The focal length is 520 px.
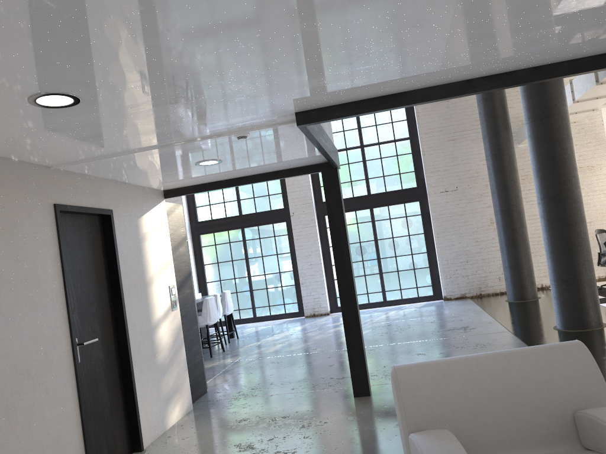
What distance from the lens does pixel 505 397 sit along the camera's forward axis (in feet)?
8.26

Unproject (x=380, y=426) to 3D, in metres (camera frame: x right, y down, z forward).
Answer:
(0.60, 1.50, 4.10)

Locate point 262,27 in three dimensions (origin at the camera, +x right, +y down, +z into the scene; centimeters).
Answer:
(-15, -78, 196)

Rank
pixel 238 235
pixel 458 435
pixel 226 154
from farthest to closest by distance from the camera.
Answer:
pixel 238 235, pixel 226 154, pixel 458 435

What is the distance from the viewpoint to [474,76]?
2983mm

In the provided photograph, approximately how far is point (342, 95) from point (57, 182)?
7.10 ft

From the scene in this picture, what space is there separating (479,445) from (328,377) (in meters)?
3.55

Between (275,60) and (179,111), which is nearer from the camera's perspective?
(275,60)

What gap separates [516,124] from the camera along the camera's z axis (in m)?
10.9

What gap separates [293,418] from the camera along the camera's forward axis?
4.62 meters

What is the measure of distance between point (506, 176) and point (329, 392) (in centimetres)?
608

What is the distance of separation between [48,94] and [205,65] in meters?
0.71

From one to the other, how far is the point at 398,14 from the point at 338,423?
10.9 ft

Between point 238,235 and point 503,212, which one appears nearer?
point 503,212

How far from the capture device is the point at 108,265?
14.3ft

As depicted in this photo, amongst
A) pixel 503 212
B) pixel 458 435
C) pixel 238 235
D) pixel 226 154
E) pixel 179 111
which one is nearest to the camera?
pixel 458 435

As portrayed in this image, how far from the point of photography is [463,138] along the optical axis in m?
11.1

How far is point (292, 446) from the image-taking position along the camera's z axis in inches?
156

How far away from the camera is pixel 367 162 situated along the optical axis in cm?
1174

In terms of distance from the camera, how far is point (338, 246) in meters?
5.02

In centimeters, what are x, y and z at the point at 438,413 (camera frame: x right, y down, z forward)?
(65, 85, 251)

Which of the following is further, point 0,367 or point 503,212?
point 503,212

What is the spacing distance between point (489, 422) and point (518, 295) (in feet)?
25.2
